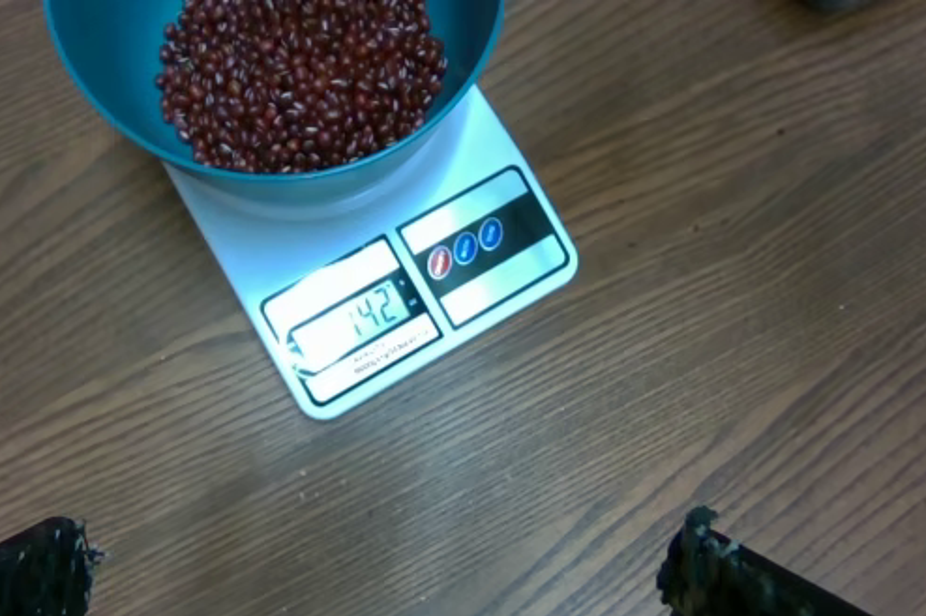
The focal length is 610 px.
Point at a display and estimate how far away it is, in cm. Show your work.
Pixel: (360, 319)
Endpoints: (302, 353), (400, 298)
Size in pixels = √((400 - 302)² + (353 - 298)²) = 112 px
Physical size ≈ 5.2 cm
Depth = focal length · physical size / size in pixels = 610 · 5.2 / 112 = 28.3 cm
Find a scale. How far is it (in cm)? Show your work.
Pixel: (373, 274)
Endpoints: (240, 298), (514, 146)
Size in pixels = √((514 - 240)² + (298 - 146)²) = 313 px
Physical size ≈ 15.1 cm
Depth = focal length · physical size / size in pixels = 610 · 15.1 / 313 = 29.4 cm
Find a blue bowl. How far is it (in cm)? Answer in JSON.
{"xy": [107, 30], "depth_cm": 24.5}
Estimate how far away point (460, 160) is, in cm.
29.5
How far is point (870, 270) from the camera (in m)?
0.317
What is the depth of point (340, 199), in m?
0.267
